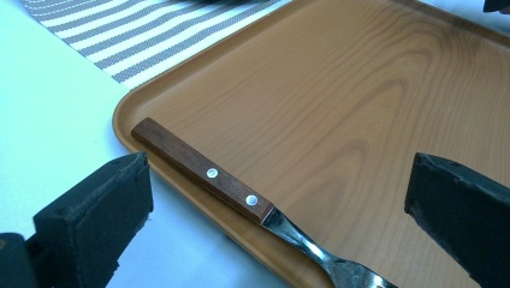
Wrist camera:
Can you estimate how wide the brown wooden handle located at 183,157 actually is?
A. 1.4 cm
B. 2.7 cm
C. 5.0 cm
Answer: A
